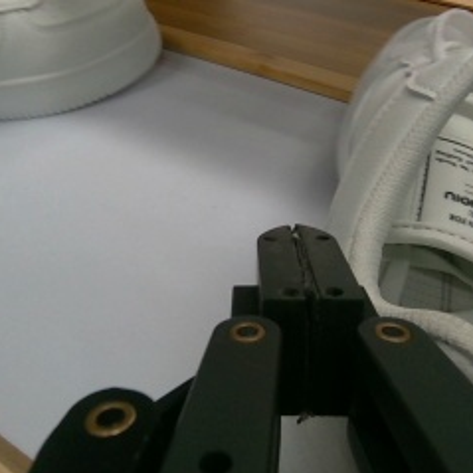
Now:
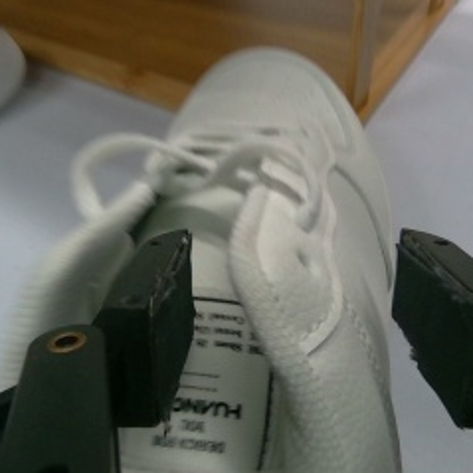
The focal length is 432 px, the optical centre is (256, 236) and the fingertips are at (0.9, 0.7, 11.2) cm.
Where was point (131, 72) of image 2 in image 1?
[260, 55]
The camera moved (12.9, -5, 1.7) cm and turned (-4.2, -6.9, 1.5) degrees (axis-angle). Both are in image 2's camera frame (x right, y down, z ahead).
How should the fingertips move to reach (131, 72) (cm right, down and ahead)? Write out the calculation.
Match in image 1: (260, 55)
Lens distortion: small
Without the rotation = (260, 55) rotated by (4.2, 6.9, -1.5) degrees = (308, 14)
Shift in x = 308 - 131 = 177 px
Pixels from centre = 308 - 256 = 52 px
Depth = (focal length · move right - pixels from centre · move ahead) / shift = (432 · 12.9 - 52 · 1.7) / 177 = (5572.8 - 88.4) / 177 = 5484.4 / 177 = 31.0 cm
Right of the camera = (x - centre x) · depth / focal length = (131 - 256) · 31.0 / 432 = -9.0 cm
Down from the camera = (y - centre y) · depth / focal length = (72 - 236) · 31.0 / 432 = -11.8 cm
From the fingertips = (right, down, depth) - fingertips = (-9.0, -11.8, 31.0) - (0.9, 0.7, 11.2) = (-9.9, -12.5, 19.8) cm
Is that point where the fingertips would close? no
